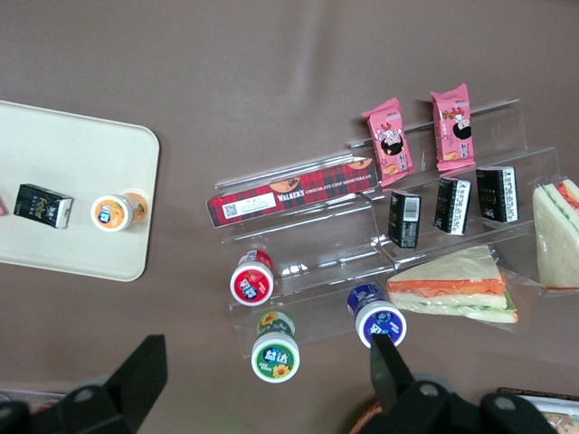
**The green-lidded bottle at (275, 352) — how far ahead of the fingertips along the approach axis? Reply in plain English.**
The along-axis distance from the fingertips to the green-lidded bottle at (275, 352) works out to 0.219m.

